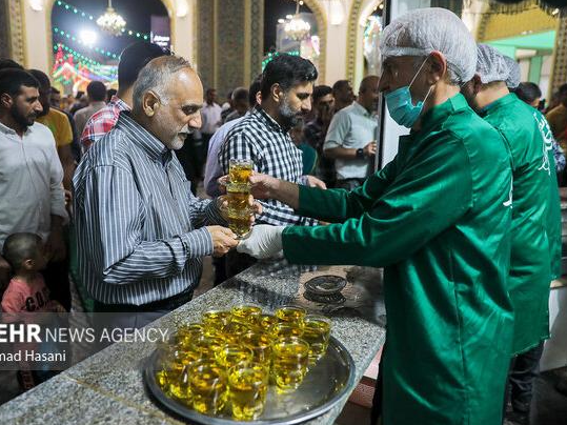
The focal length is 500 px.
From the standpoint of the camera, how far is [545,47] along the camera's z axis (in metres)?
16.0

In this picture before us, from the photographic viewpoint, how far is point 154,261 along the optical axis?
1719 mm

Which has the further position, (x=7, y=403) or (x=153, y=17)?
(x=153, y=17)

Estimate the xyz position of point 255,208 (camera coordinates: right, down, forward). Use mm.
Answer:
(-117, -15, 2058)

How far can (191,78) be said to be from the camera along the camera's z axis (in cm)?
187

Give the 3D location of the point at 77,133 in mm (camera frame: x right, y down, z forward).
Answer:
(-2344, -903, 5624)

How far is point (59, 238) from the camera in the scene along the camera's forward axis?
10.1 feet

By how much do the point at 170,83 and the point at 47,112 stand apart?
301 cm

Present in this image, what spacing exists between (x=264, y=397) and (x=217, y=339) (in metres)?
0.24

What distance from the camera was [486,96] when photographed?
2630 millimetres

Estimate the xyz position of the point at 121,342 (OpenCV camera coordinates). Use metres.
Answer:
(-0.49, 0.39, 1.51)

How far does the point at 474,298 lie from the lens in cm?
144

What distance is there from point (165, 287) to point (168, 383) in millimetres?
682

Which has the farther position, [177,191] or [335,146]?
[335,146]

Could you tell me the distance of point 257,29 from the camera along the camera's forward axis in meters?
13.6

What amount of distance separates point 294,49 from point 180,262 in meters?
15.3

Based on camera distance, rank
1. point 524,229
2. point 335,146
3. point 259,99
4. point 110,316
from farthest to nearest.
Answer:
point 335,146, point 259,99, point 524,229, point 110,316

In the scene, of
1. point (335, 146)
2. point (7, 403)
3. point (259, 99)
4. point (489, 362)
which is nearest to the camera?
point (7, 403)

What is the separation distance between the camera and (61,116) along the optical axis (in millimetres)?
4370

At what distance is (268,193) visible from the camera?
6.75 ft

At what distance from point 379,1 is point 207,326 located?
14.8 meters

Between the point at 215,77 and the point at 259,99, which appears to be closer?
the point at 259,99

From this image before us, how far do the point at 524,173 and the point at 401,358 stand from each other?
139cm
